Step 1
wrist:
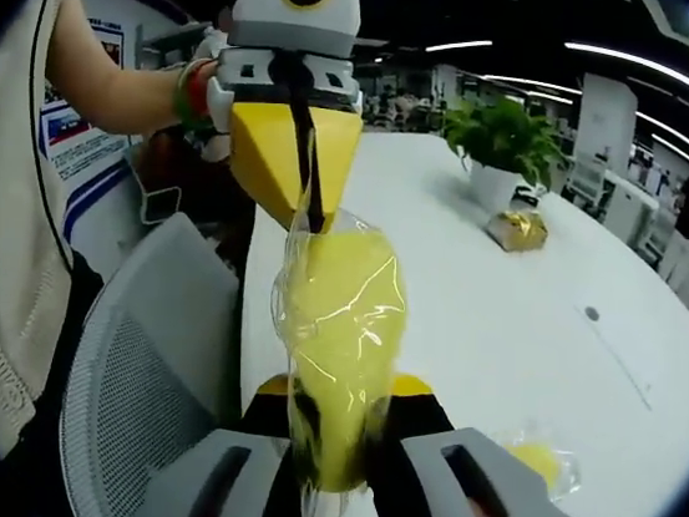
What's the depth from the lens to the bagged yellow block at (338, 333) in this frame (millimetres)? The camera is 68 millimetres from the bagged yellow block at (338, 333).
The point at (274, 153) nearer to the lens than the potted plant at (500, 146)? Yes.
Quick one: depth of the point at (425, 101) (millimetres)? Roughly 4431 millimetres from the viewpoint.
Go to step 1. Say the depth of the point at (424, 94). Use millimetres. It's about 4663 millimetres away.
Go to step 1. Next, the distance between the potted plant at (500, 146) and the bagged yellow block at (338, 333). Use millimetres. It comes to 664 millimetres.
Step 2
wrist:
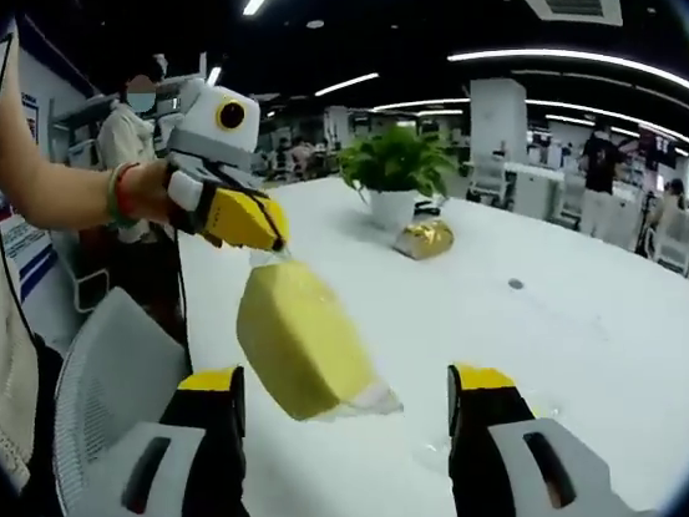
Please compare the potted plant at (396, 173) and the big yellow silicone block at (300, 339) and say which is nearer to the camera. That would be the big yellow silicone block.
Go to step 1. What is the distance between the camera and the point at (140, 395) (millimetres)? Approximately 162 millimetres.
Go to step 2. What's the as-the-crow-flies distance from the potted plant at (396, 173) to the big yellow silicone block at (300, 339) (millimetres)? Looks like 689 millimetres.
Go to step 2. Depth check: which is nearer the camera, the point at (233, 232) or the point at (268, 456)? Going with the point at (233, 232).
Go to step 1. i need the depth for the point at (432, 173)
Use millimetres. Estimated at 931 millimetres.
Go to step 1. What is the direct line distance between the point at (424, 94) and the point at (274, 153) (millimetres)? Close to 6025 millimetres.
